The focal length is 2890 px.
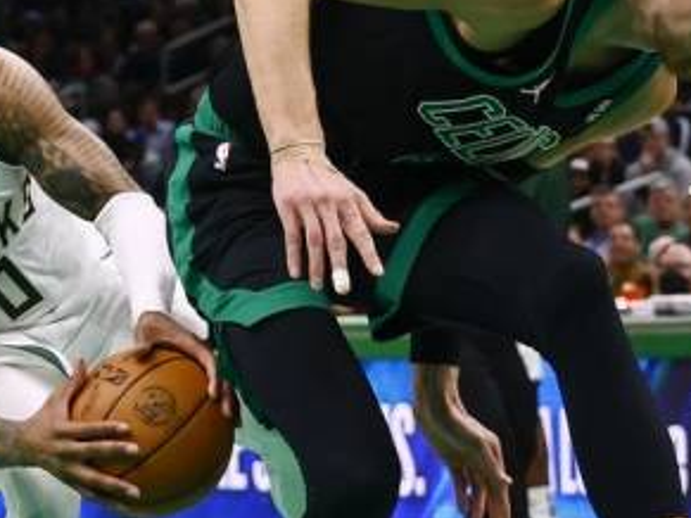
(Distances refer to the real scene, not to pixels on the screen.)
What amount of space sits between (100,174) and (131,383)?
0.64 meters

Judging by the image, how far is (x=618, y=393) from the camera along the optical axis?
4402 millimetres

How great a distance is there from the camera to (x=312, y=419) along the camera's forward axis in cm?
448

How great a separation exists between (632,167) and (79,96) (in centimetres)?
761

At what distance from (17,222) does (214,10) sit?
736 inches

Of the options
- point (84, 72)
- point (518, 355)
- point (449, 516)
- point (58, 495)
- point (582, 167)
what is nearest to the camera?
point (58, 495)

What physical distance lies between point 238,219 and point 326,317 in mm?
250

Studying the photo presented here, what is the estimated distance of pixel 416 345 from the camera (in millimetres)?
5197

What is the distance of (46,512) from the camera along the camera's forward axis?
5.09 metres

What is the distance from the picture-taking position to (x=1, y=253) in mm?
5372

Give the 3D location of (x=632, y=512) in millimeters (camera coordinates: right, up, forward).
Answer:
(432, -381, 4372)

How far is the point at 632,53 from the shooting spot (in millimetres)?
4648

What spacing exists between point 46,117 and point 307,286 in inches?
35.5

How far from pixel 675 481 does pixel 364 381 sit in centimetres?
54

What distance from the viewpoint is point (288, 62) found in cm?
429

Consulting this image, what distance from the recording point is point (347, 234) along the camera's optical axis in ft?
13.6

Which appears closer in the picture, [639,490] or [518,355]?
[639,490]

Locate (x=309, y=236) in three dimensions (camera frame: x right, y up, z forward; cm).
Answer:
(-5, 3, 414)

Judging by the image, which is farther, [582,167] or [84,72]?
[84,72]

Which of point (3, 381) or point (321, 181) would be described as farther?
point (3, 381)

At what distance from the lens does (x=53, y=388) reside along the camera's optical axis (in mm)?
5255

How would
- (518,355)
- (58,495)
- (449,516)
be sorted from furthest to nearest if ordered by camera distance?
(449,516)
(518,355)
(58,495)

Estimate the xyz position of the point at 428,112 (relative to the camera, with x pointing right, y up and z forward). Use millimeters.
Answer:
(130, 230, 4565)
